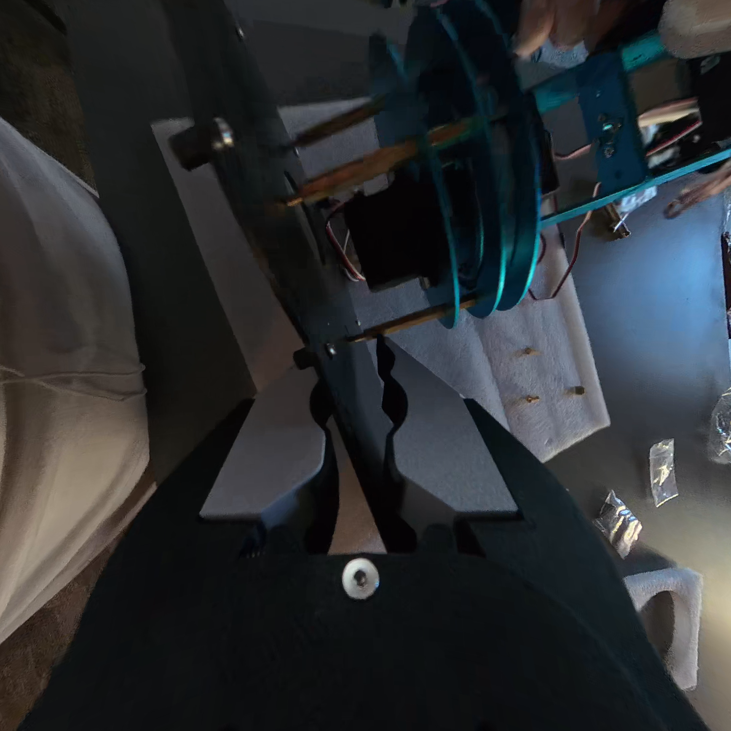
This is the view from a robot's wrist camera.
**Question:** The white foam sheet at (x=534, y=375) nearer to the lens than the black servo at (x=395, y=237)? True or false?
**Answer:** False.

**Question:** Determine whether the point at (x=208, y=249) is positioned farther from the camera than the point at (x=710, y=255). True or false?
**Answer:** False.

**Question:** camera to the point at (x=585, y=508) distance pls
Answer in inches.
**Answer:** 11.4

